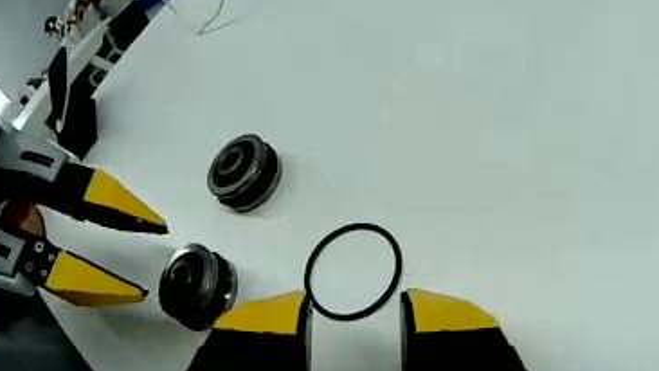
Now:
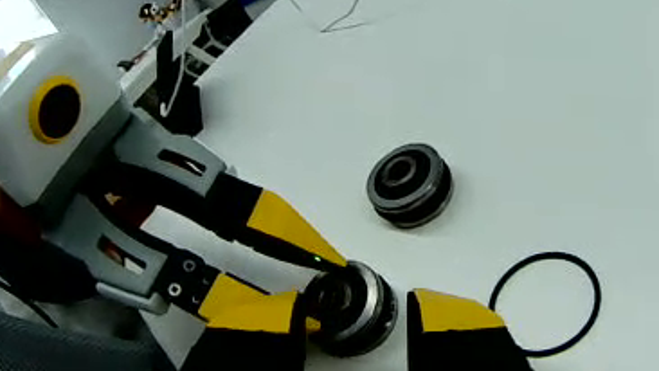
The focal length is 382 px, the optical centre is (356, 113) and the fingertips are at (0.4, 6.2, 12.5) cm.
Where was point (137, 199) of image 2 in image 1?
[14, 200]
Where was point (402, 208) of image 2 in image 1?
[232, 193]
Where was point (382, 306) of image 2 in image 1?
[218, 280]
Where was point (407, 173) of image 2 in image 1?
[236, 161]
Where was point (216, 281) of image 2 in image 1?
[58, 258]
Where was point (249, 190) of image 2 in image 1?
[85, 171]
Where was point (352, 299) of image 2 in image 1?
[192, 275]
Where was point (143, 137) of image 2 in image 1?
[8, 144]
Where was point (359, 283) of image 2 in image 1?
[197, 260]
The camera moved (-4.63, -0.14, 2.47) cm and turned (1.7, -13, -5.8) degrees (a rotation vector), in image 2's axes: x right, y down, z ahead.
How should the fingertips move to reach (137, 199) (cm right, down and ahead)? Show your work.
In image 1: (14, 200)
Lens distortion: too large to triangulate
Depth by eye ~ 17.1 cm
Right of the camera ~ -11.3 cm
Down from the camera ~ 4.4 cm
Offset = (right, down, depth) - fingertips = (-11.3, 4.4, 17.1) - (0.4, 6.2, 12.5) = (-11.7, -1.8, 4.6) cm
Between the fingers? no
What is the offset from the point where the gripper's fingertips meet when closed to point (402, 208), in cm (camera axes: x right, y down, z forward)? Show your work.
In image 1: (232, 193)
Lens distortion: too large to triangulate
Depth by eye ~ 17.4 cm
Right of the camera = (x - centre x) * depth / focal length = (402 - 356) * 17.4 / 382 = 2.1 cm
Down from the camera = (y - centre y) * depth / focal length = (208 - 113) * 17.4 / 382 = 4.3 cm
Offset = (right, down, depth) - fingertips = (2.1, 4.3, 17.4) - (0.4, 6.2, 12.5) = (1.7, -1.9, 4.9) cm
Between the fingers? no
